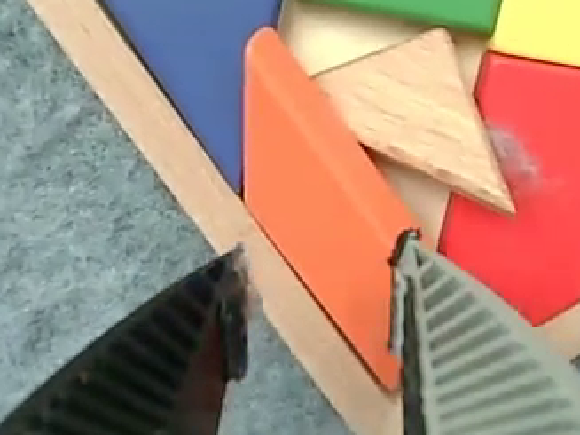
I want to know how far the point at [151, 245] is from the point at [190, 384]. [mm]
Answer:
~62 mm
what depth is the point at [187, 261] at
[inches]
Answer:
~6.5 in
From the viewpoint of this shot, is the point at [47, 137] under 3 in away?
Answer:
nope
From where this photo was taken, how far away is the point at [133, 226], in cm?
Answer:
~16.2 cm
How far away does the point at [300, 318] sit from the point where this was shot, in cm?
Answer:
~15.8 cm
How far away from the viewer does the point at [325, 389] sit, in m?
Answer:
~0.163 m
